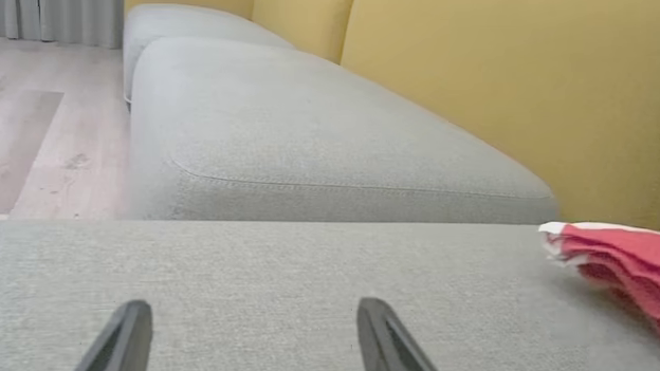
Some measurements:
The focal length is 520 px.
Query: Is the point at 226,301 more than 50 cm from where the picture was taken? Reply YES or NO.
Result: NO.
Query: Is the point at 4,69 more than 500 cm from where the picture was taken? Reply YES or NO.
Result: NO.
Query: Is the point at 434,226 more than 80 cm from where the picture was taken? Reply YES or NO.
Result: NO.
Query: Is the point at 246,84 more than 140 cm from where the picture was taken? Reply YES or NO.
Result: NO.
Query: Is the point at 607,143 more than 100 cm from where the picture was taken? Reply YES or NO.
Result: NO.
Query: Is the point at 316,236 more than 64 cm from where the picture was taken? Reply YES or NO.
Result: NO.
